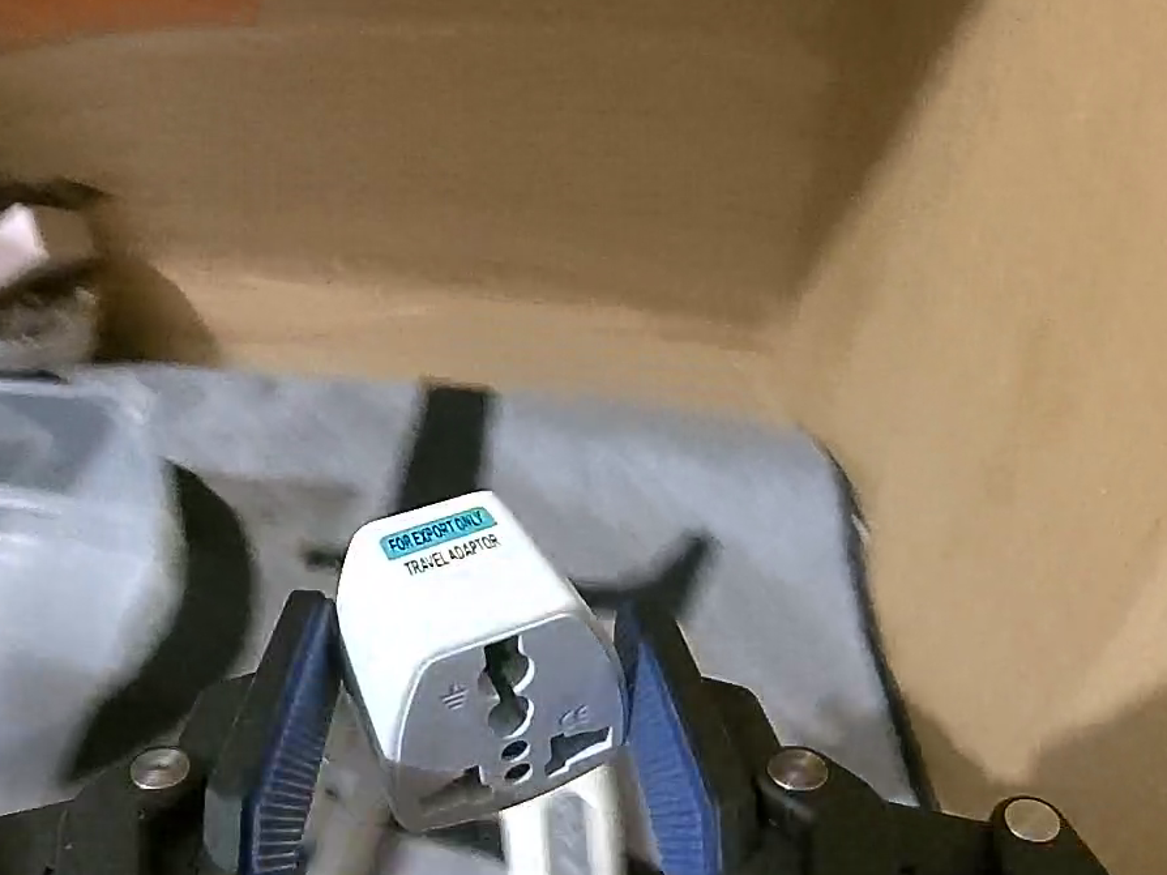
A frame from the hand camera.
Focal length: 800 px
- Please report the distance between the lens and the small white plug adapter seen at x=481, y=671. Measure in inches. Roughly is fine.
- The depth is 4 in.
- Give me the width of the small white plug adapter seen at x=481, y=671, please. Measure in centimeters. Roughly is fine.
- Looks like 3 cm.
